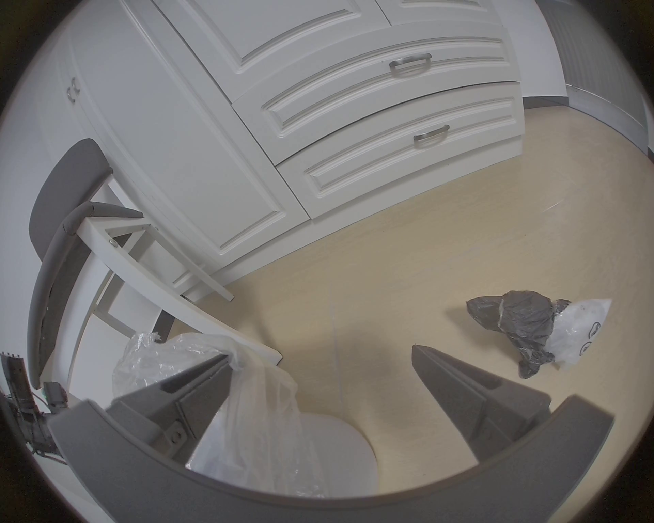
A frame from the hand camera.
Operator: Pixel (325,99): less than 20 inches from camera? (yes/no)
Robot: Yes.
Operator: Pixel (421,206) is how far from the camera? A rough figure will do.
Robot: ~18 inches.
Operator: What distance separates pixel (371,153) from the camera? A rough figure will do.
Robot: ~15 inches.
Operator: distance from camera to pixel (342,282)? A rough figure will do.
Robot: ~16 inches.
